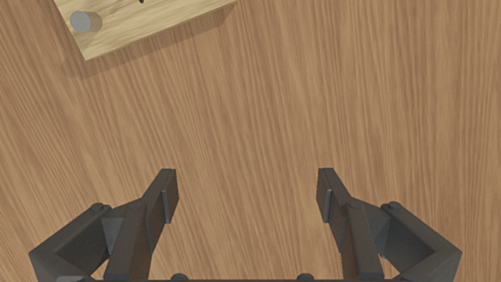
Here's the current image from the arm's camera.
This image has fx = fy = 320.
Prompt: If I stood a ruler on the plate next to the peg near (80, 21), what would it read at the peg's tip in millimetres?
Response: 25 millimeters

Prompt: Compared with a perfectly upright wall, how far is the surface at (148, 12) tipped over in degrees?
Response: 90 deg

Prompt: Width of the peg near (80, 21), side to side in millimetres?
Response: 18 millimeters

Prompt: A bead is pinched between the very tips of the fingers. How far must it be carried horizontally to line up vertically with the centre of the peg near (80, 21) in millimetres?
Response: 169 millimeters

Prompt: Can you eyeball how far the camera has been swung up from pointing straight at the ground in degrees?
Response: 20 deg

